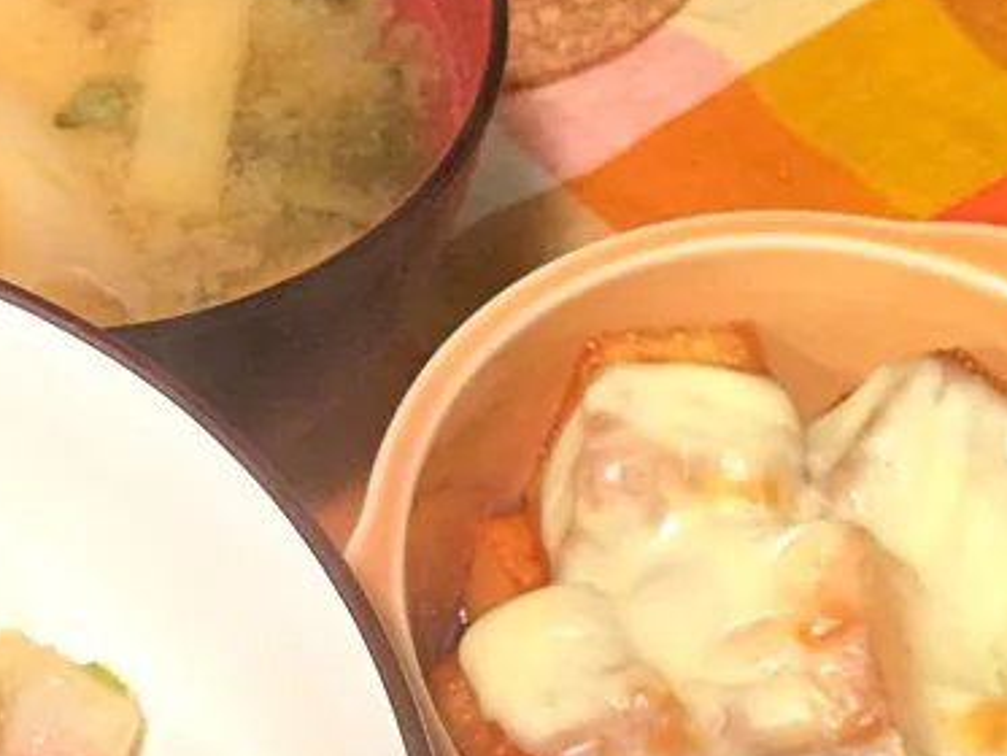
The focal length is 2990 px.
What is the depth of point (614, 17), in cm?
47.2
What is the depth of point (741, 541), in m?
0.357
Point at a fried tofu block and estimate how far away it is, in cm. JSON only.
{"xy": [657, 352], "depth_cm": 37.6}
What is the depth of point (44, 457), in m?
0.356
